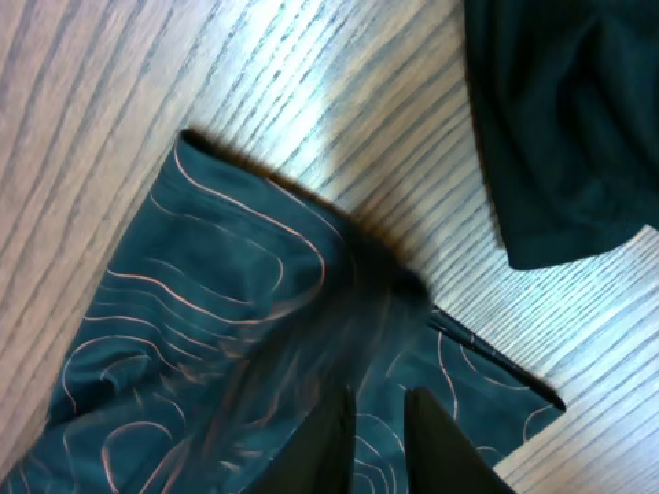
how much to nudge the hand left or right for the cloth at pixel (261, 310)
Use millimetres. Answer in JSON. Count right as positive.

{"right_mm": -54}

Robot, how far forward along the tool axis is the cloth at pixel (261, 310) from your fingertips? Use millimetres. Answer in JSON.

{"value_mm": 100}

